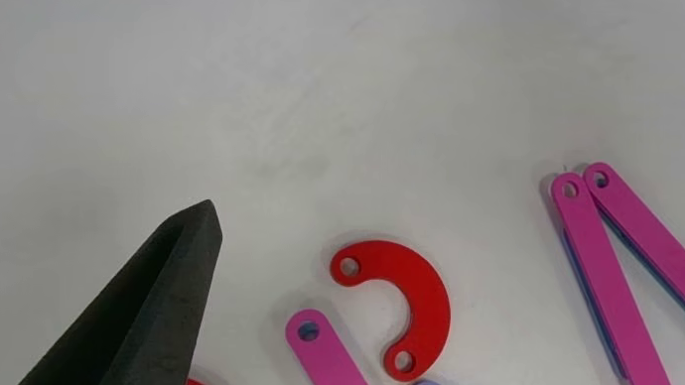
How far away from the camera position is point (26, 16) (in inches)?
12.61

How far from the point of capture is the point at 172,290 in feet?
0.33

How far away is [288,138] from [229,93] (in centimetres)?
3.5

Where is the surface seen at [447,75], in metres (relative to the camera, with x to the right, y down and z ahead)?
(0.056, -0.061, 0.342)

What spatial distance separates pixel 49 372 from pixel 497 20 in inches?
12.68

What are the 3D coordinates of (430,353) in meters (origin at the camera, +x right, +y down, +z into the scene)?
(0.041, 0.075, 0.289)

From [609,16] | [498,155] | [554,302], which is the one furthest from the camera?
[609,16]

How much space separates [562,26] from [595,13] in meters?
0.03

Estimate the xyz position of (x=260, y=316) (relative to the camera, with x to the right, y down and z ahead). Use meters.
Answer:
(-0.036, 0.056, 0.291)

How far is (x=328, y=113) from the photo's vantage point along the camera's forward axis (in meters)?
0.33

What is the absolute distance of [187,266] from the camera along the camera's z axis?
0.11 metres

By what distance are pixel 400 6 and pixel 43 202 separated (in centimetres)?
20.0

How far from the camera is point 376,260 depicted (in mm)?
301

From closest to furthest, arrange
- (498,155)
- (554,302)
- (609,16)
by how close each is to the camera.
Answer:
(554,302) → (498,155) → (609,16)

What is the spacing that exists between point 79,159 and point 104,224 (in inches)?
1.27

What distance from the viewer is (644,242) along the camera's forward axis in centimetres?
31.6

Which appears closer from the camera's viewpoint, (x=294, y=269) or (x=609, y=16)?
(x=294, y=269)

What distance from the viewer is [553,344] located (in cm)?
30.4

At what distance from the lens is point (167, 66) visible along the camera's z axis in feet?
1.06

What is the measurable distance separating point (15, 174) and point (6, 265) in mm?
40

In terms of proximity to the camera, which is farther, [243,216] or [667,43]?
[667,43]

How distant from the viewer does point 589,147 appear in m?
0.34

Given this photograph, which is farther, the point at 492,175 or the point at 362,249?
the point at 492,175
